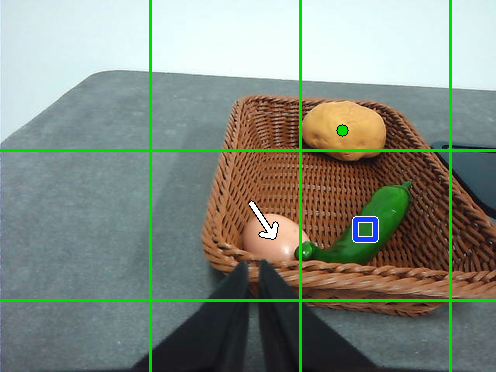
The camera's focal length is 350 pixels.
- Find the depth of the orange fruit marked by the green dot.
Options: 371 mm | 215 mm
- 371 mm
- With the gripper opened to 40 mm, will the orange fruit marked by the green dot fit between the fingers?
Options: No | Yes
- No
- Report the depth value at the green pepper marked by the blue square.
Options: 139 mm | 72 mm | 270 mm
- 270 mm
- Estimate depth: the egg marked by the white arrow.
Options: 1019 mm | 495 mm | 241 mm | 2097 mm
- 241 mm
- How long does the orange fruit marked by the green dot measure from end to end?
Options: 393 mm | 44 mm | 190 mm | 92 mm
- 92 mm
